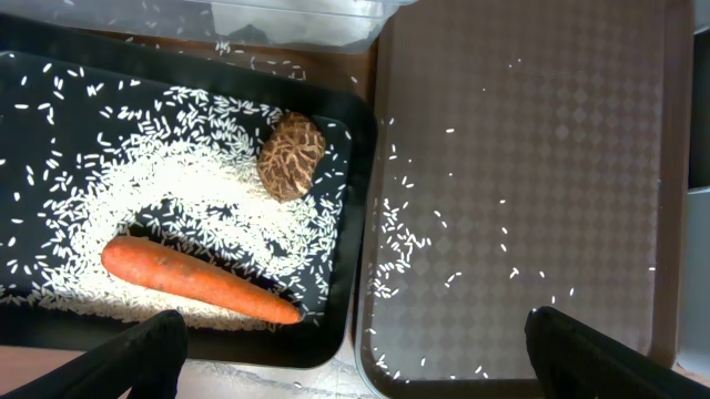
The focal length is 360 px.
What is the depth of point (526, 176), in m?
0.311
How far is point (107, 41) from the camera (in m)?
0.220
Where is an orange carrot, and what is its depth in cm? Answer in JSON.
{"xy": [139, 261], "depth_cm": 22.8}
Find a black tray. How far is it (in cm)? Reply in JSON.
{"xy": [302, 345], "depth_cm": 26.4}
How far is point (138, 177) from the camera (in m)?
0.253
